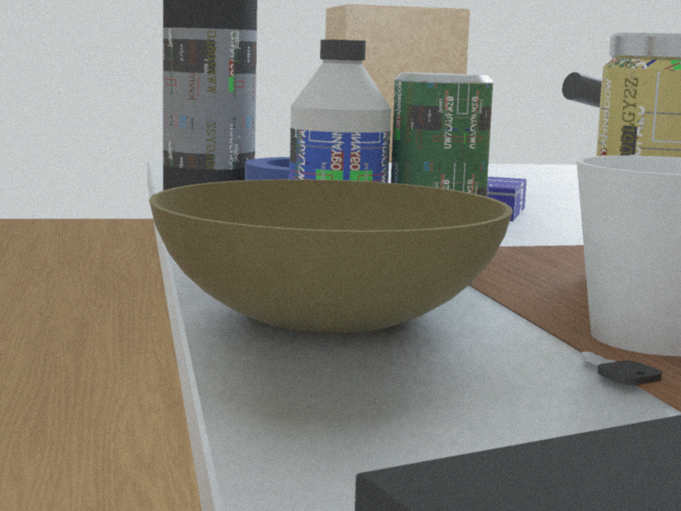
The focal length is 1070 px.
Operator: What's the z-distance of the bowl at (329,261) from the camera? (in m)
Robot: 0.470 metres.
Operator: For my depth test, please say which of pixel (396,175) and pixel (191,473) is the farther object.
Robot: Pixel (191,473).
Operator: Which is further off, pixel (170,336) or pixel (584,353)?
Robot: Pixel (170,336).
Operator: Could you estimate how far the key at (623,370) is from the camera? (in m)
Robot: 0.463 metres.
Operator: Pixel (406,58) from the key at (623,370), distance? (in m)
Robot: 2.695 metres.
